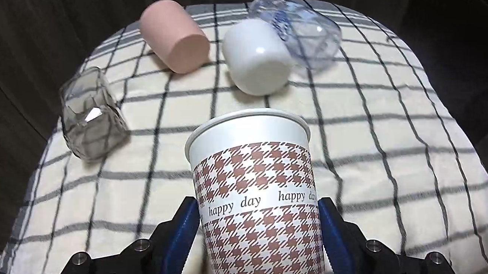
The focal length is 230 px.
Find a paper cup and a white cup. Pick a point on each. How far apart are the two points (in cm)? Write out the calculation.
Paper cup: at (260, 218), depth ~ 8.5 cm
White cup: at (256, 59), depth ~ 20.4 cm
Offset across the image ~ 10.9 cm
Depth offset = 20.4 - 8.5 = 11.9 cm
Distance = sqrt(offset across the image**2 + depth offset**2) = sqrt(10.9**2 + 11.9**2) = 16.1 cm
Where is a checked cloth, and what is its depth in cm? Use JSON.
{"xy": [390, 151], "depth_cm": 20.8}
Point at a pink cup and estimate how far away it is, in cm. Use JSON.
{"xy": [175, 38], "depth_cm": 23.1}
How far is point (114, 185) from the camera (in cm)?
18.8
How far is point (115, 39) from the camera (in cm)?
34.5
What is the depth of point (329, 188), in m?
0.189
